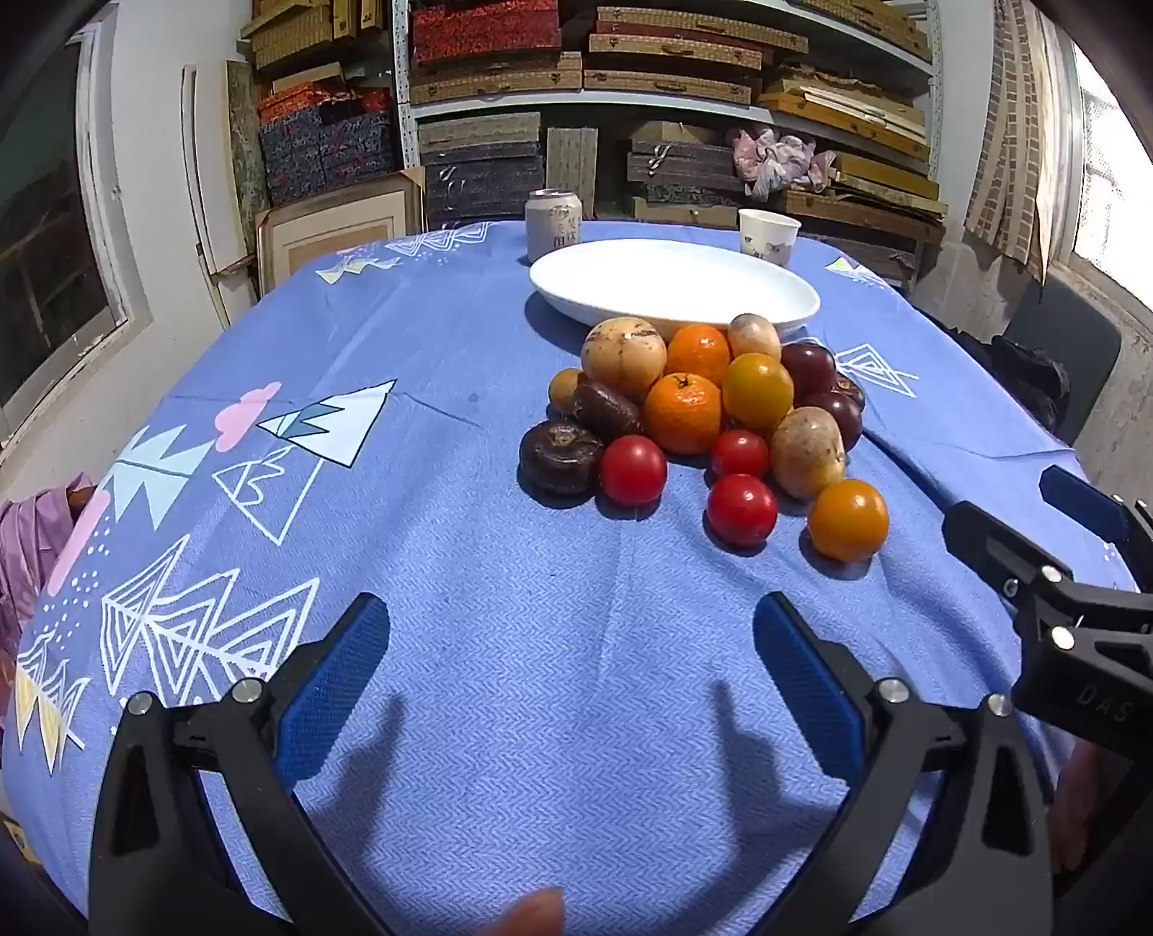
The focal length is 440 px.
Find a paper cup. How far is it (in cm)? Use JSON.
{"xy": [766, 235], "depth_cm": 39.2}
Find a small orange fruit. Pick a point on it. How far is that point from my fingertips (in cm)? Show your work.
Where the fingertips would meet: pixel (568, 589), depth ≈ 13.1 cm
Small orange fruit: pixel (682, 404), depth ≈ 21.3 cm
Forward = object depth - fingertip depth = 21.3 - 13.1 = 8.2 cm
Right of the fingertips ≈ 5.7 cm
Down from the fingertips ≈ -6.9 cm
Distance = √(forward² + right² + down²) = √(8.2² + 5.7² + (-6.9)²) = 12.1 cm
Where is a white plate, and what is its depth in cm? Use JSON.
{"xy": [674, 284], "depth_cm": 40.8}
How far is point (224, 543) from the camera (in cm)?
18.8
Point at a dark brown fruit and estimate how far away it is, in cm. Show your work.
Pixel: (602, 411)
Opposite edges: (593, 431), (620, 394)
Size in pixels = √((620 - 593)² + (431 - 394)²) = 46 px
Physical size ≈ 2.3 cm
Depth = focal length · physical size / size in pixels = 440 · 2.3 / 46 = 22.0 cm
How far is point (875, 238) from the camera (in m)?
1.133
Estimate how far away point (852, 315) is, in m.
0.393
